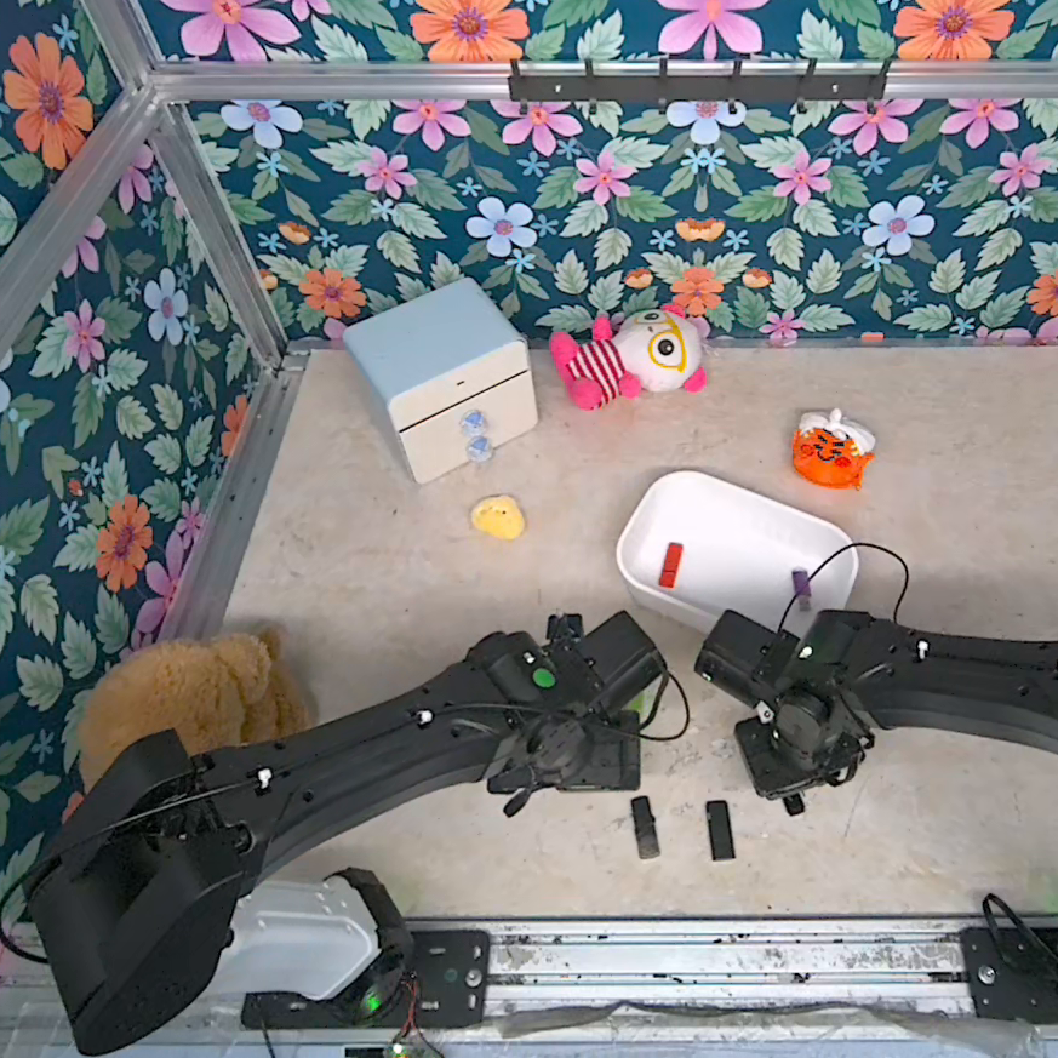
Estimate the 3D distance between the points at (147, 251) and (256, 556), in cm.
36.4
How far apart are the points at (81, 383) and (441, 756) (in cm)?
62.3
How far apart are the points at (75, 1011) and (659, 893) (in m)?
0.500
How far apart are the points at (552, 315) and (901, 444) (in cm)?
49.8
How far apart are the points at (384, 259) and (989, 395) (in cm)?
81.7
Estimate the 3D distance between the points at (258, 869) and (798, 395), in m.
0.875
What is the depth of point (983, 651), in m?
0.559
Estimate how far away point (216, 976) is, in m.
0.457
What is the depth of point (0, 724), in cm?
77.5
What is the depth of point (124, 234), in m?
0.946
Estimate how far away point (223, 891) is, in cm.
41.3
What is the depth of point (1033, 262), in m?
1.170
